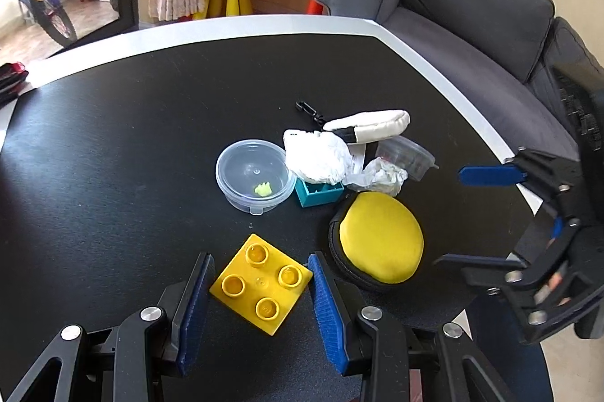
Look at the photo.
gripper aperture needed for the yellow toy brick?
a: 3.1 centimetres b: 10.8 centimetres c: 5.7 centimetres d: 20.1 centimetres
a
